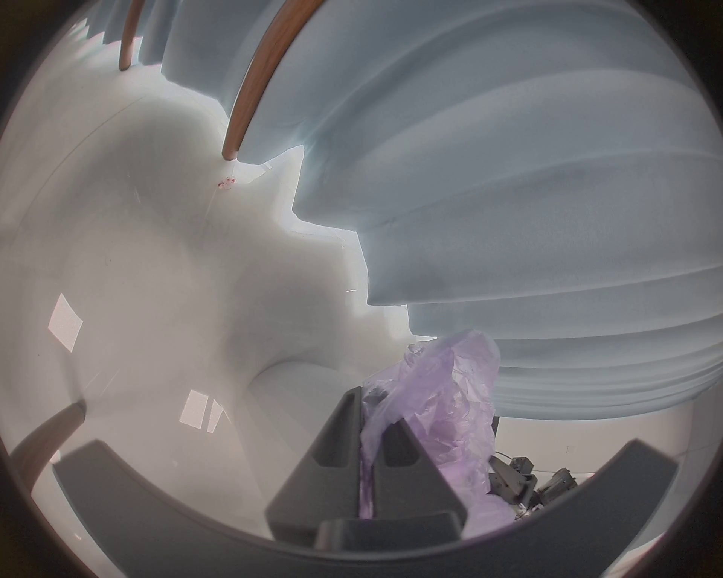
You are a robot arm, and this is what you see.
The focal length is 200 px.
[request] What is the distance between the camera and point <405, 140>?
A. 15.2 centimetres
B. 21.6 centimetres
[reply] A
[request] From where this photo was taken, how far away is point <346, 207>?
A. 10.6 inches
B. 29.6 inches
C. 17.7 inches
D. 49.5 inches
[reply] A
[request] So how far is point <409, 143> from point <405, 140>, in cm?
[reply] 0.6 centimetres
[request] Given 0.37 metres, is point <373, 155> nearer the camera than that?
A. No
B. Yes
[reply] B
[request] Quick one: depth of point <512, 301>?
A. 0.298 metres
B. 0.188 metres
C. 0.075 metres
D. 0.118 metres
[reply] A
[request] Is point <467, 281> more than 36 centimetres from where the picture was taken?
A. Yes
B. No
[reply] B
